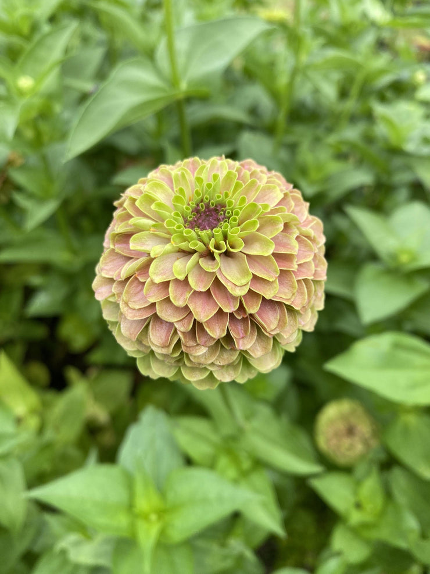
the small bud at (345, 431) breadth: 1.2in.
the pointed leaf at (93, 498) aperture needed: 0.9in.
